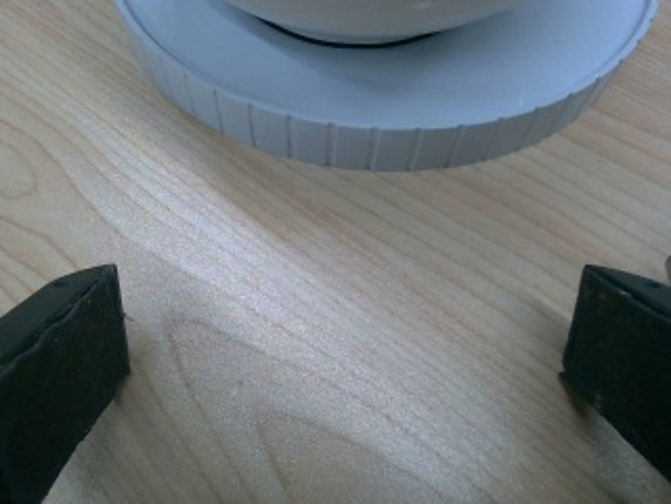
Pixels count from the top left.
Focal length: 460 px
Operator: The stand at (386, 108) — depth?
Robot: 11.1 cm.
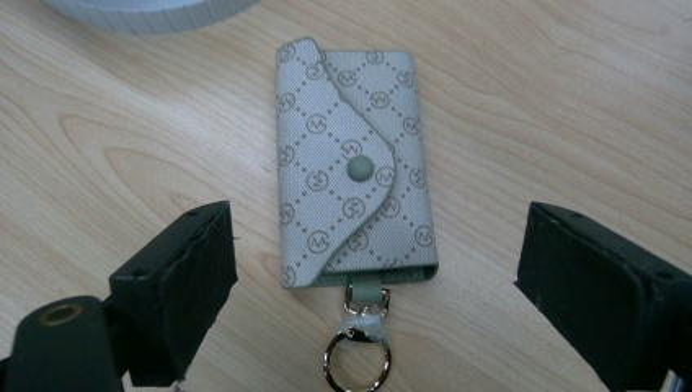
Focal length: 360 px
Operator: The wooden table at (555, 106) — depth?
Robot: 18.0 cm.
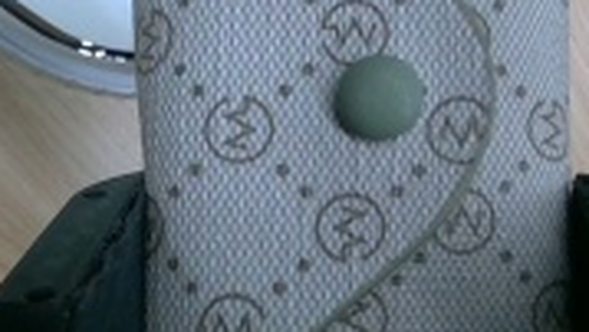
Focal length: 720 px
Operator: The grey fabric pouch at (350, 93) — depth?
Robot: 7.8 cm.
